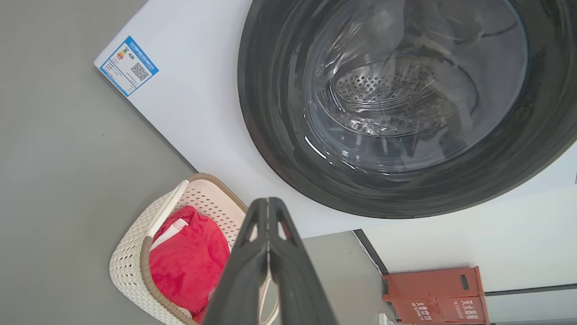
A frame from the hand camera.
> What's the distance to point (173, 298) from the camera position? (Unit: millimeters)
Approximately 433 mm.
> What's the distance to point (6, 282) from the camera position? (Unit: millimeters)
Approximately 298 mm.
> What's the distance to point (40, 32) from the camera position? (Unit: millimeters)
Approximately 455 mm.
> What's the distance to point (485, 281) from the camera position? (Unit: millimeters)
Approximately 1773 mm.
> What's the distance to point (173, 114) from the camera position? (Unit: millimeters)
Approximately 539 mm.
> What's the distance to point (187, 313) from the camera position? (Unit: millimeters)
Approximately 451 mm.
